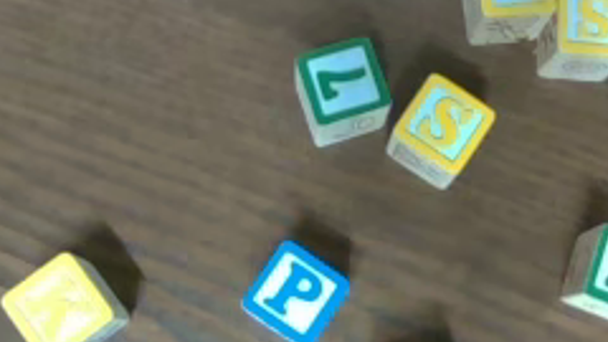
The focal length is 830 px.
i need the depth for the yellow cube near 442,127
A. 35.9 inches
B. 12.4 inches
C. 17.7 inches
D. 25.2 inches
B.
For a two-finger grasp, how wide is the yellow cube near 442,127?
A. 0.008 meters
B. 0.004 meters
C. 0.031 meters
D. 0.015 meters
C.
